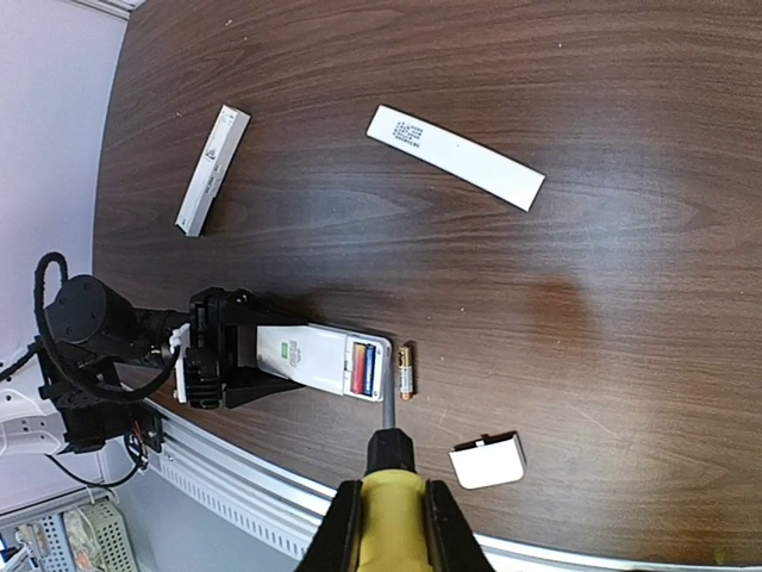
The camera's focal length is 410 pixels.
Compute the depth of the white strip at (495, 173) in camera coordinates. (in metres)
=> 0.283 metres
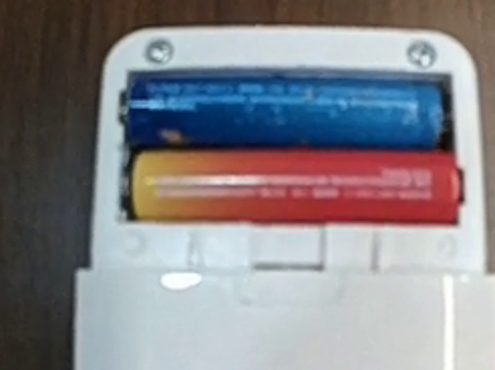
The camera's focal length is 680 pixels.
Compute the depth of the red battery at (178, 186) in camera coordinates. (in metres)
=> 0.081 metres
